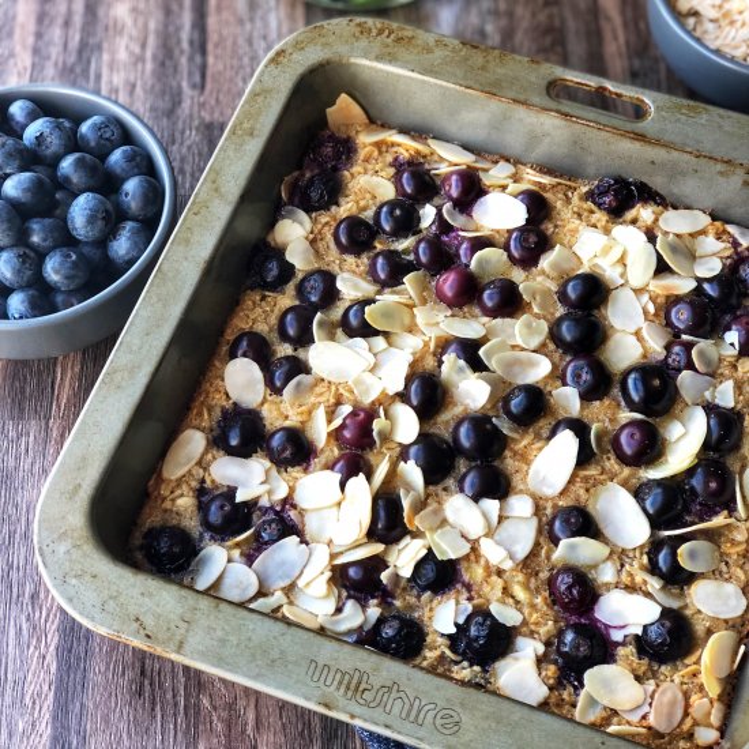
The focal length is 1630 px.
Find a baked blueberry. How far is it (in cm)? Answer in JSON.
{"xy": [481, 639], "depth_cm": 45.3}
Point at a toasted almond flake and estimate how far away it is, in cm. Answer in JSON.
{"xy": [554, 465], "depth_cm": 47.4}
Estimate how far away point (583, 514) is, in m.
0.468
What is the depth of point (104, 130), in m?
0.526
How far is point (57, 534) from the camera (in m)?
0.447
